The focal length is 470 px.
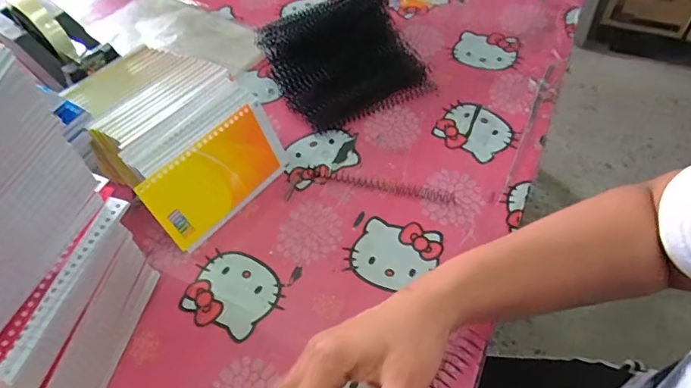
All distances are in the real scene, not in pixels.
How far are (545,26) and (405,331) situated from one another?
526mm

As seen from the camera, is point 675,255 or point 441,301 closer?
point 441,301

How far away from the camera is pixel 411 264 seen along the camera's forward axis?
1.406 ft

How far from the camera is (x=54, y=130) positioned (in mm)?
296

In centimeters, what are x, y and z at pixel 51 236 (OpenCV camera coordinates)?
(-19.1, 2.8, 30.5)

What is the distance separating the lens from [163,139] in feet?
1.447

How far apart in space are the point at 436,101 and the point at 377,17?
12.7cm

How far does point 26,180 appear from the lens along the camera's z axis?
282mm

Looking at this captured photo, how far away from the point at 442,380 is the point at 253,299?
173 millimetres

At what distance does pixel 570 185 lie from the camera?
148.4cm

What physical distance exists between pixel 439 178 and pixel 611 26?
1800mm

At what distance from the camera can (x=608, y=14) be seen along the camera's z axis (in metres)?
1.833

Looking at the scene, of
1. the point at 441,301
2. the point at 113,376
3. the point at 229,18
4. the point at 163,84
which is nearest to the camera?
the point at 441,301

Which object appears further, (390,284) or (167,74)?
(167,74)

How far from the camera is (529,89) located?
0.551m

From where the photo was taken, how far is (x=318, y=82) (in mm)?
540

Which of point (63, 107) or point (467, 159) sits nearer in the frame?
point (63, 107)

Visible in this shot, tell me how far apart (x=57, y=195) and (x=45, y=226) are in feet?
0.071

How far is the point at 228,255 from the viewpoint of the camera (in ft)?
1.454

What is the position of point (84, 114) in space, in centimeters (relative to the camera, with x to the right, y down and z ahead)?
(-23.2, -7.1, 41.8)

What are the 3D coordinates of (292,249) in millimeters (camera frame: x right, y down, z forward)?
(-51, 53, 445)

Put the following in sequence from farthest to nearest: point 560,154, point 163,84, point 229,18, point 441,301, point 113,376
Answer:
point 560,154 → point 229,18 → point 163,84 → point 113,376 → point 441,301

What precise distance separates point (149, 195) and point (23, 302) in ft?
0.435
